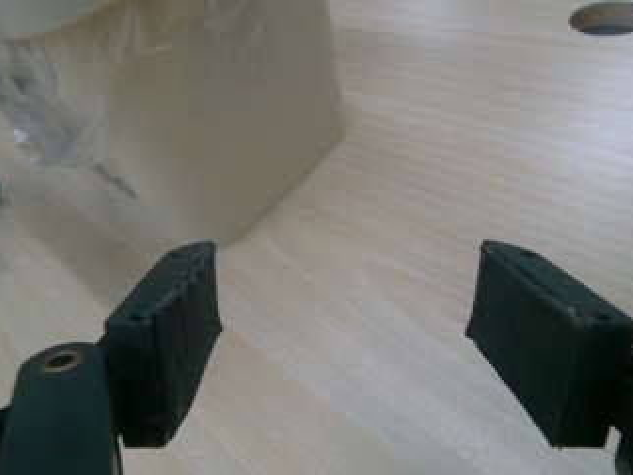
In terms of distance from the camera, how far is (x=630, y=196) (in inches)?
8.26

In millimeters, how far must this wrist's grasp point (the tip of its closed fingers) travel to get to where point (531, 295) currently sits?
48

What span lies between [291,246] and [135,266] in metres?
0.10

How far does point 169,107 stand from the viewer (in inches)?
7.17

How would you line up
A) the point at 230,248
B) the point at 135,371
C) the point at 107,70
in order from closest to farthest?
the point at 135,371, the point at 107,70, the point at 230,248

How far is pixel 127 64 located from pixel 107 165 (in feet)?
0.22

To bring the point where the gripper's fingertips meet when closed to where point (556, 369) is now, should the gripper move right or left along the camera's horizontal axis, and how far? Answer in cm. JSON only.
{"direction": "right", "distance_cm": 3.4}

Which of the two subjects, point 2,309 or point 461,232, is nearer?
point 461,232

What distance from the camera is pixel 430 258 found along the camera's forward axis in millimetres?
213

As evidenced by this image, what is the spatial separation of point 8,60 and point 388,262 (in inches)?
7.39

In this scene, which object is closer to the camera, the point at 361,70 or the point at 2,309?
the point at 2,309

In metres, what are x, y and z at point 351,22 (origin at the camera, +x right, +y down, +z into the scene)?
(0.031, -0.195, 0.391)

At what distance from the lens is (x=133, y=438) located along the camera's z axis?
0.07 metres

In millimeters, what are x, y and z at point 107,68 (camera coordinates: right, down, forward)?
(-79, -64, 159)

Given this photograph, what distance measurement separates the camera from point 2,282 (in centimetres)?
27.4

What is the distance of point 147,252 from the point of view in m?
0.26

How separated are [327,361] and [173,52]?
14.5 cm

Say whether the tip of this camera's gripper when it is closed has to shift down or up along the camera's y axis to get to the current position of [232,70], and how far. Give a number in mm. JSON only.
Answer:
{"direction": "up", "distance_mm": 84}

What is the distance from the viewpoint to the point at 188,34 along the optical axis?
0.17m

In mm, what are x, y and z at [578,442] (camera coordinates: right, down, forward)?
(44, 34, 73)

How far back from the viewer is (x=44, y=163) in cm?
21.8

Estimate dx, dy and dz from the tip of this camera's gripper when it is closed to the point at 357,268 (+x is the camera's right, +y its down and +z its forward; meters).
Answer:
(0.014, 0.009, 0.105)

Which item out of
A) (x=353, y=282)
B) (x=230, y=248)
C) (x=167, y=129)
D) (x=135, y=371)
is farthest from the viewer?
(x=230, y=248)

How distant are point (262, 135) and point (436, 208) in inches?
3.95

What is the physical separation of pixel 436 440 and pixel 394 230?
0.10 m

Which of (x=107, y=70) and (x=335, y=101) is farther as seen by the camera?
(x=335, y=101)

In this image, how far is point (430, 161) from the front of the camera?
0.835ft
